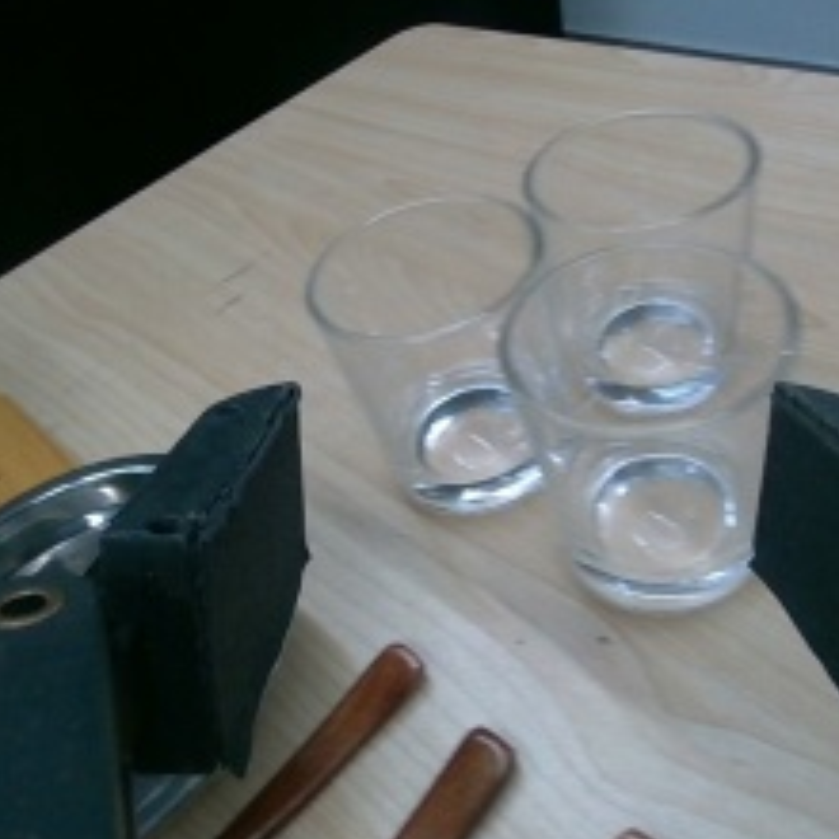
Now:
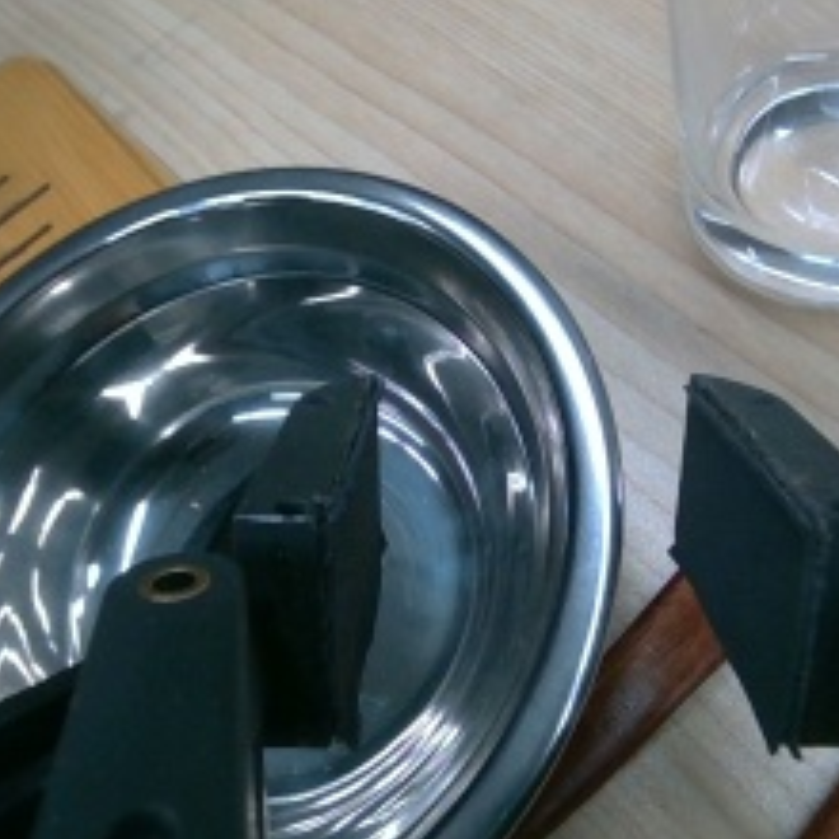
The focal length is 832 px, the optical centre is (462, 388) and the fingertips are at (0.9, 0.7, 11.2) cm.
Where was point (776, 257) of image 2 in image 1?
[444, 489]
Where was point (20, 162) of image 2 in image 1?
out of view
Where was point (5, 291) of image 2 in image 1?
out of view
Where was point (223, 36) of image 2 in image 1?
[125, 373]
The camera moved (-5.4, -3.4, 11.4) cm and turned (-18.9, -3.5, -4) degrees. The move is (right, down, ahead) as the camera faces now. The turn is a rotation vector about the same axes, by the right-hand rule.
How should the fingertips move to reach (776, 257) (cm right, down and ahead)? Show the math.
In image 1: (444, 489)
Lens distortion: small
Corrected for the turn = (444, 489) rotated by (18.9, 3.5, 4) degrees = (498, 212)
Shift in x = 498 − 776 = -278 px
Pixels from centre = 498 − 462 = 36 px
Depth = (focal length × move right − pixels from centre × move ahead) ÷ shift = (832 × (-5.4) − 36 × 11.4) ÷ (-278) = (-4492.8 − 410.4) ÷ (-278) = -4903.2 ÷ (-278) = 17.6 cm
Right of the camera = (x − centre x) × depth ÷ focal length = (776 − 462) × 17.6 ÷ 832 = 6.6 cm
Down from the camera = (y − centre y) × depth ÷ focal length = (257 − 388) × 17.6 ÷ 832 = -2.8 cm
From the fingertips = (right, down, depth) − fingertips = (6.6, -2.8, 17.6) − (0.9, 0.7, 11.2) = (5.7, -3.5, 6.4) cm
If I closed now, would that point be between the fingertips? no
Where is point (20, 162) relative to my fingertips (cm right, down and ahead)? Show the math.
In image 1: out of view, so can't triangulate
Depth ≈ 23.9 cm
Right of the camera = (x − centre x) × depth ÷ focal length = (20 − 462) × 23.9 ÷ 832 = -12.7 cm
Down from the camera = (y − centre y) × depth ÷ focal length = (162 − 388) × 23.9 ÷ 832 = -6.5 cm
From the fingertips = (right, down, depth) − fingertips = (-12.7, -6.5, 23.9) − (0.9, 0.7, 11.2) = (-13.6, -7.2, 12.7) cm
If I closed now, would that point be between the fingertips? no
